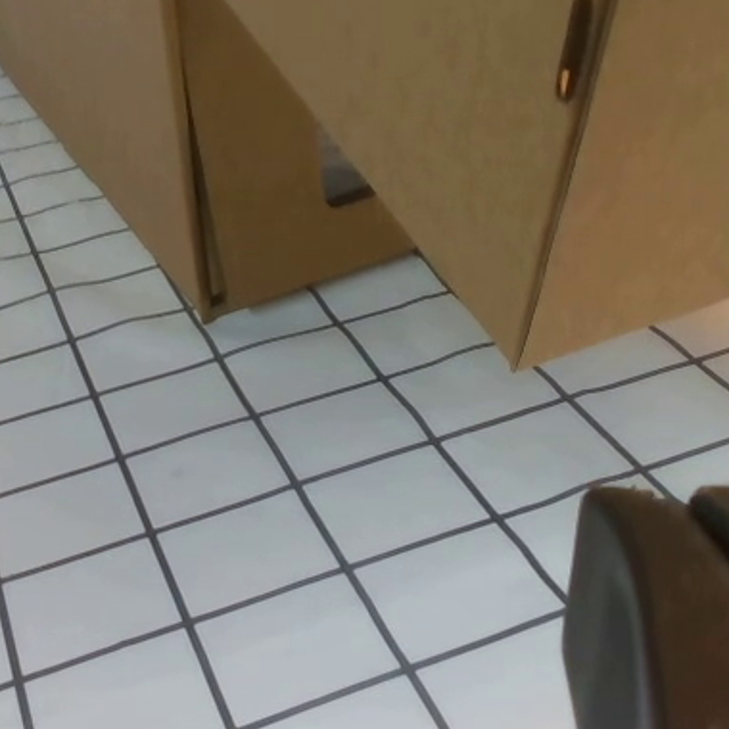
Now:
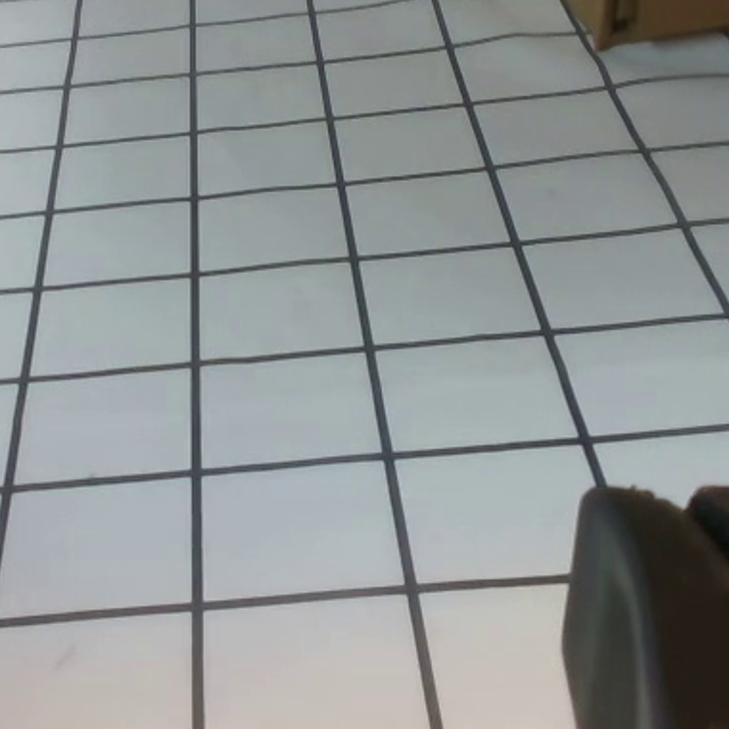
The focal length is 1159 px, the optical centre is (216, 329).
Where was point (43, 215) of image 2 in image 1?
out of view
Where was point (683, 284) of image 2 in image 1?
[302, 545]
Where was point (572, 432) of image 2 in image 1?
[220, 728]
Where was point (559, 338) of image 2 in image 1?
[199, 627]
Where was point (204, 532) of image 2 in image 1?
out of view
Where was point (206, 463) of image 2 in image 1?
out of view
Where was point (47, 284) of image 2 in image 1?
out of view
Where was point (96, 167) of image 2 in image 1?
out of view
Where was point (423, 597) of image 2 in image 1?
out of view
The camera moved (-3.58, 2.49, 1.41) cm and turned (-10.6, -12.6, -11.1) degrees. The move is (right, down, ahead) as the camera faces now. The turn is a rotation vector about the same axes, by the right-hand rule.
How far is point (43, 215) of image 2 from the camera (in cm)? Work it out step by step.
Match in image 1: out of view, so can't triangulate
Estimated depth ≈ 38.3 cm
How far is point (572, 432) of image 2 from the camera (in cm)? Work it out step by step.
Match in image 1: (220, 728)
Lens distortion: small
Corrected for the turn = (220, 728) rotated by (10.6, 12.6, 11.1) degrees = (417, 523)
Parallax in x = 417 − 572 = -155 px
Pixels from centre = 417 − 216 = 201 px
Depth = (focal length × move right − pixels from centre × move ahead) / parallax = (1159 × (-3.58) − 201 × 1.41) / (-155) = (-4149.22 − 283.41) / (-155) = -4432.63 / (-155) = 28.6 cm
